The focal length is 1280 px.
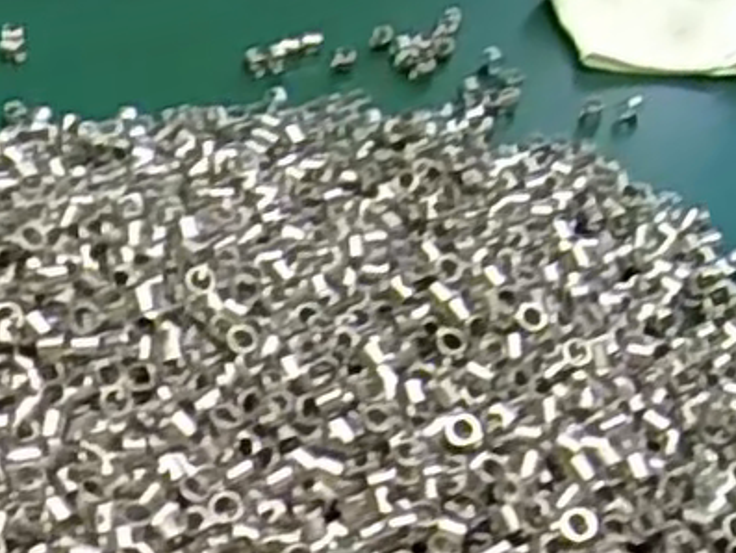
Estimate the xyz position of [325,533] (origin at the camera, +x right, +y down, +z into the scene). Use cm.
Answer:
(-1.3, 7.7, 38.3)

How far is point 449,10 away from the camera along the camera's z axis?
64.9 centimetres

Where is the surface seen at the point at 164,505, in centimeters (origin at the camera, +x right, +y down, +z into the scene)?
(-6.1, 6.9, 38.2)

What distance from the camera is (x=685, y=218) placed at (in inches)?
20.75

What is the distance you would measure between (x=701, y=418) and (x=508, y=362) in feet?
0.227

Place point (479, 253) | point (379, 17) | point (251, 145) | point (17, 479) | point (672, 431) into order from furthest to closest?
point (379, 17) > point (251, 145) > point (479, 253) > point (672, 431) > point (17, 479)

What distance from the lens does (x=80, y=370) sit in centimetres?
40.7

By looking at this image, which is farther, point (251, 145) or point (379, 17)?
point (379, 17)

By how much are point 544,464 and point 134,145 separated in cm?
22.7

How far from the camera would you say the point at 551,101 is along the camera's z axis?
24.05 inches

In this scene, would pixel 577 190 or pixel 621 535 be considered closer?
pixel 621 535

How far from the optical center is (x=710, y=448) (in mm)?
434

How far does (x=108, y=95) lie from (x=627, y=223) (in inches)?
9.04

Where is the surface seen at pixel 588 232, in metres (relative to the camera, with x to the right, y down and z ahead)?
(0.087, -0.017, 0.507)

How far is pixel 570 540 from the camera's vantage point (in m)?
0.379

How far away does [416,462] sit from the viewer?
0.398m

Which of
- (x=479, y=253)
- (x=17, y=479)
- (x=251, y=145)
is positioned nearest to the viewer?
(x=17, y=479)

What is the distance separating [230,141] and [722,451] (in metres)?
0.236

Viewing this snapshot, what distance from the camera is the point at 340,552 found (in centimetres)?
37.7

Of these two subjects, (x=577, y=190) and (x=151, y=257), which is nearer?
(x=151, y=257)

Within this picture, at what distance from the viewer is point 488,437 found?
0.407m

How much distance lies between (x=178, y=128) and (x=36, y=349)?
0.160m

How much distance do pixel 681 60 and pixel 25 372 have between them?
0.379 metres
